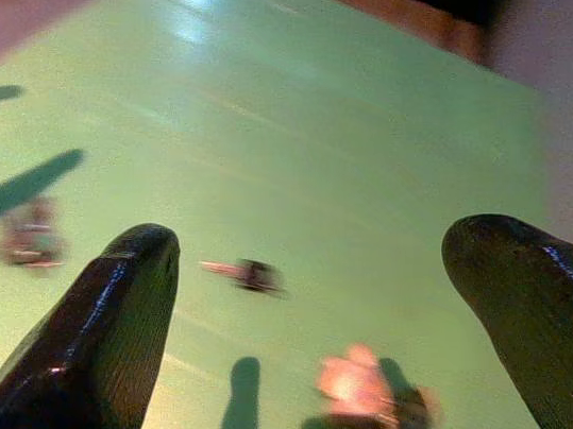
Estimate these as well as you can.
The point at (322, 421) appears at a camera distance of 8.5 inches.
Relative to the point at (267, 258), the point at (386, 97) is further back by 5.3 inches.
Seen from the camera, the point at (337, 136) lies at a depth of 13.6 inches.
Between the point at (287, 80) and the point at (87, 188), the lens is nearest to the point at (87, 188).
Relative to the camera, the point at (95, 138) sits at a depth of 11.1 inches.
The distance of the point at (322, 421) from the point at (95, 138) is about 8.7 inches.
